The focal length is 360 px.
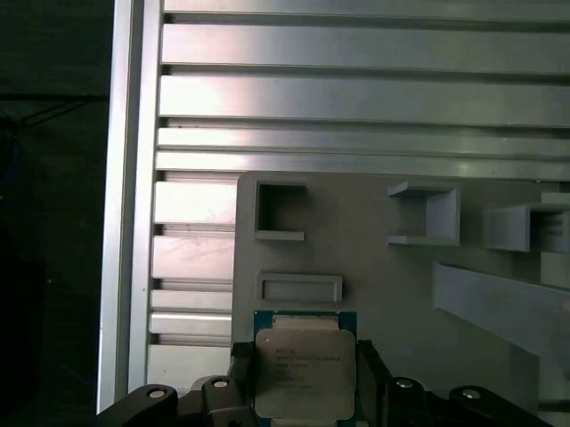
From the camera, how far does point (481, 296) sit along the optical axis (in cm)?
19.1

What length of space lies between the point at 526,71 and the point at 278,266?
23.3cm

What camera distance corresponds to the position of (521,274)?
24.9 centimetres

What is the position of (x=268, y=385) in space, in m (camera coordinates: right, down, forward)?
(-0.006, 0.071, 0.148)

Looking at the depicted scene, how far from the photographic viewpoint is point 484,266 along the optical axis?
249 millimetres

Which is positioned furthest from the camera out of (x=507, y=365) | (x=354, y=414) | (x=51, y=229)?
(x=51, y=229)

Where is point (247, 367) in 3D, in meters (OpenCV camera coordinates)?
(-0.014, 0.056, 0.132)

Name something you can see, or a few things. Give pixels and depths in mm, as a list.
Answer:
- cpu (305, 374): 149 mm
- fixture plate (378, 288): 249 mm
- table (356, 99): 261 mm

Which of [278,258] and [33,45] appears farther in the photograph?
[33,45]

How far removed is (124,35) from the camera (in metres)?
0.263

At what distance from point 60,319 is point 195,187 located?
3.619 feet

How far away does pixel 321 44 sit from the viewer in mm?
262

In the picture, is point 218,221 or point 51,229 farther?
point 51,229

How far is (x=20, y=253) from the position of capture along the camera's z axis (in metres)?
1.110

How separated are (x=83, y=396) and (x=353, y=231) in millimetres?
1199

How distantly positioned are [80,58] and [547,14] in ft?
4.217

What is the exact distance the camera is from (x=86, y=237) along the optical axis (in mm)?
1110

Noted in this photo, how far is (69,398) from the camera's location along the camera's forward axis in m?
1.083
